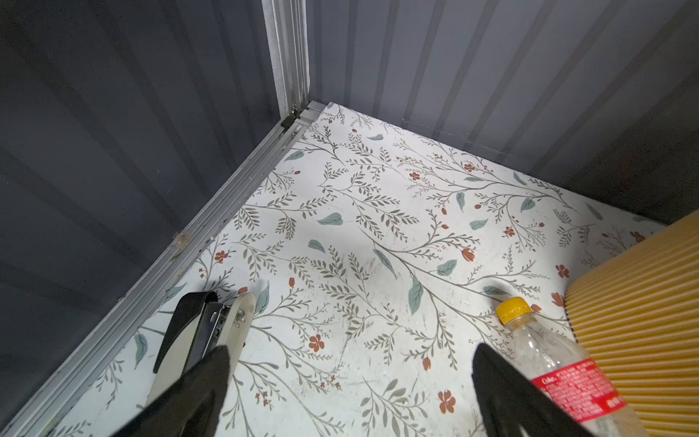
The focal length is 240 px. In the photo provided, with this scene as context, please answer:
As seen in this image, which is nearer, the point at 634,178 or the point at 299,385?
the point at 299,385

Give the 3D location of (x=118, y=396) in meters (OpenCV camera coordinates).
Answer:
(-0.192, 0.138, 0.204)

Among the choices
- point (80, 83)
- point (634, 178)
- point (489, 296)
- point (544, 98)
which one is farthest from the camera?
point (634, 178)

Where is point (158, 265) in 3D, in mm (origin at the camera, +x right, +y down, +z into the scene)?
(-243, 55, 312)

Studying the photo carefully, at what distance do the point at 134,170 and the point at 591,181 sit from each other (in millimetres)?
612

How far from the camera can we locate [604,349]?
233 millimetres

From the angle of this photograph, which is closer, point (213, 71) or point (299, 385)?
point (299, 385)

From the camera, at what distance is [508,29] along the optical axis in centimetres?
29.3

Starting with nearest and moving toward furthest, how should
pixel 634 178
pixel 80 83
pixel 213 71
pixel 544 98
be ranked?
1. pixel 80 83
2. pixel 213 71
3. pixel 544 98
4. pixel 634 178

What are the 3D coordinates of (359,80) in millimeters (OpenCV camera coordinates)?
(17, -218, 413)

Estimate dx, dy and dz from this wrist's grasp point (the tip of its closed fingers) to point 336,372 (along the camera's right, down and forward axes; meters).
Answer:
(-0.011, 0.081, 0.132)

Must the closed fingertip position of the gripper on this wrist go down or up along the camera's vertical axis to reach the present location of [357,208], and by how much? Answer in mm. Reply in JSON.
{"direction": "up", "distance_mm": 63}

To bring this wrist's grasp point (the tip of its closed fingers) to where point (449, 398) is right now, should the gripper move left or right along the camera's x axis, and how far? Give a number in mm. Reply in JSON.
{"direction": "right", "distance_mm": 92}

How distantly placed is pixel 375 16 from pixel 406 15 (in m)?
0.044

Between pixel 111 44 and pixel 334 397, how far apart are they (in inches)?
13.04

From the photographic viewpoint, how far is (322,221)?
1.018 feet

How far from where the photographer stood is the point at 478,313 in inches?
10.48

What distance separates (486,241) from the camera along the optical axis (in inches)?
12.36

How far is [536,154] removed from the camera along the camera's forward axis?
1.268 feet

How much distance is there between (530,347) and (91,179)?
0.430 m

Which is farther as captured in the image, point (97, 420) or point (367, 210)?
point (367, 210)

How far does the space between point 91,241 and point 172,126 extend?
0.133 meters

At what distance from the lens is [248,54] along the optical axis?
34.4 centimetres

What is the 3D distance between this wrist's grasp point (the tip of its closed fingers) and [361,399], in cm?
15.8

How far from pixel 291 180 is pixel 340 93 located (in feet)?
0.670

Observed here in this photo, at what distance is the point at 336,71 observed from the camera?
0.419m

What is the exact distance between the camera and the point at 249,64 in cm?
35.1
